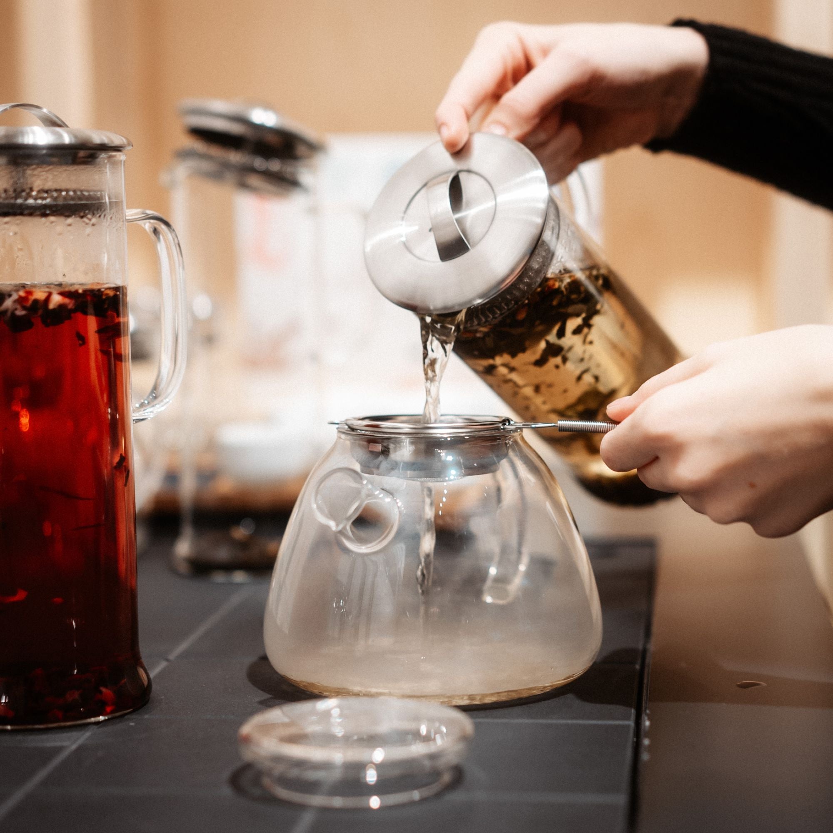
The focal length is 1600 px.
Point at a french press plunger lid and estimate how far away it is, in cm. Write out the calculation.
Position in the image: (456, 225)
Opposite edges: (378, 288), (534, 158)
Size in the image = sqrt((534 - 378)^2 + (288 - 158)^2) = 203 px
True size: about 10.3 cm
Depth = focal length * true size / size in the image = 1600 * 10.3 / 203 = 81.2 cm
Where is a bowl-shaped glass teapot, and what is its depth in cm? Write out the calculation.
Position in the image: (431, 569)
Opposite edges: (276, 564), (591, 574)
Size in the image = sqrt((591 - 276)^2 + (574 - 564)^2) = 315 px
True size: about 15.5 cm
Depth = focal length * true size / size in the image = 1600 * 15.5 / 315 = 78.7 cm
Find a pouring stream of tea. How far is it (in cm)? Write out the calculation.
Position in the image: (431, 412)
Opposite edges: (421, 594), (439, 320)
Size in the image = sqrt((439 - 421)^2 + (594 - 320)^2) = 275 px
True size: about 14.2 cm
Depth = focal length * true size / size in the image = 1600 * 14.2 / 275 = 82.6 cm
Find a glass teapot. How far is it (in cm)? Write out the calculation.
Position in the image: (517, 293)
Opposite edges: (410, 160), (667, 495)
Size in the image = sqrt((667 - 410)^2 + (495 - 160)^2) = 422 px
True size: about 22.0 cm
Depth = focal length * true size / size in the image = 1600 * 22.0 / 422 = 83.4 cm
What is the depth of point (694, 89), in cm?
118.7
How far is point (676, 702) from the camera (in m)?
0.78
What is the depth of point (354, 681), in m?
0.76
